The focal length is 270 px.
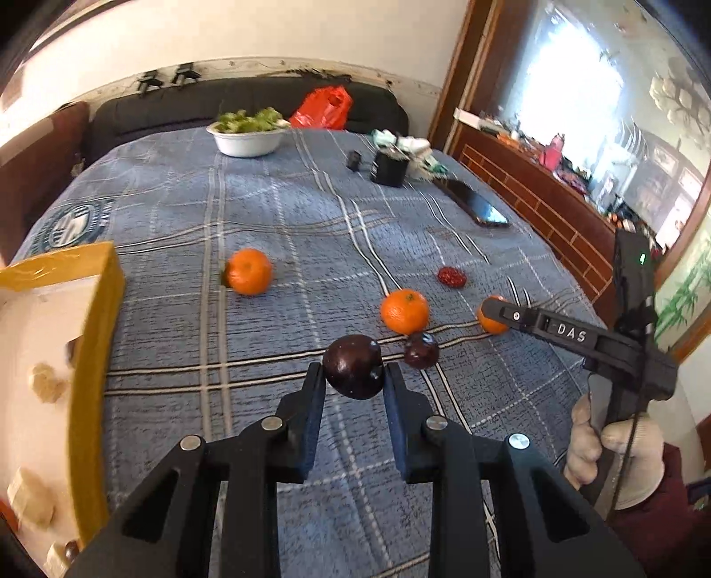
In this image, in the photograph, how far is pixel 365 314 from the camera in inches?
8.82

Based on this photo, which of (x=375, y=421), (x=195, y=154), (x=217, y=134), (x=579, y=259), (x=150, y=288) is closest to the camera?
(x=375, y=421)

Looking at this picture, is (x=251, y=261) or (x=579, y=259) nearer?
(x=251, y=261)

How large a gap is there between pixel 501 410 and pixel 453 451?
16.0 centimetres

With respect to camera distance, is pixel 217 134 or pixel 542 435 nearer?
pixel 542 435

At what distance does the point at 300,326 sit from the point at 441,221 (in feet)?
0.881

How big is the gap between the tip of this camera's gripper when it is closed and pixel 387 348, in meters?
0.079

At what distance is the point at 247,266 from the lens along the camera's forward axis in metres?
0.195

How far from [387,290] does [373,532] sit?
19.2cm

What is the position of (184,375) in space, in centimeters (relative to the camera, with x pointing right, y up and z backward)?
(-11.5, -5.1, -15.3)

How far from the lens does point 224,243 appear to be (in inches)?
9.45

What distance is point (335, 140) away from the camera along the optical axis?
52.2 centimetres

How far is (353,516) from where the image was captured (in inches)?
4.63

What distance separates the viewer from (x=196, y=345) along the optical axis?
17.1cm

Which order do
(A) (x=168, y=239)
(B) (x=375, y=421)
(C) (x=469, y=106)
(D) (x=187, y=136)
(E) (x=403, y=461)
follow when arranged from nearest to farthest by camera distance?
(E) (x=403, y=461)
(B) (x=375, y=421)
(A) (x=168, y=239)
(D) (x=187, y=136)
(C) (x=469, y=106)

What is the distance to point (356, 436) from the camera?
0.506ft

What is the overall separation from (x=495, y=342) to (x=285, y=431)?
224mm

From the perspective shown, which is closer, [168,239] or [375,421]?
[375,421]

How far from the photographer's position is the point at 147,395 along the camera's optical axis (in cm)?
13.5

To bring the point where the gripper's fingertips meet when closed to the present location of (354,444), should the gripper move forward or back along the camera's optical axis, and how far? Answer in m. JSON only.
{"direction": "forward", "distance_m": 0.020}

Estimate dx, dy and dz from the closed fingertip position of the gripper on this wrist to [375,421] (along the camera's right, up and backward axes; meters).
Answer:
(0.014, -0.044, -0.033)

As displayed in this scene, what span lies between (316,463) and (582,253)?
3.325 feet

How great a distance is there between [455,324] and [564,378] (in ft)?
0.437

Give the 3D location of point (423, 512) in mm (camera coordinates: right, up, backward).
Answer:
(41, -127, -123)

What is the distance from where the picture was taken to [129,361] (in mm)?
144

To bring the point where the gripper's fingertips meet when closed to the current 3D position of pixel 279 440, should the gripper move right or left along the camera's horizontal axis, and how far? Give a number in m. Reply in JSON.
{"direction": "left", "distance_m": 0.021}

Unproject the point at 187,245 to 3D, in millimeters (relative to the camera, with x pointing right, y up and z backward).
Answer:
(-167, 54, -233)
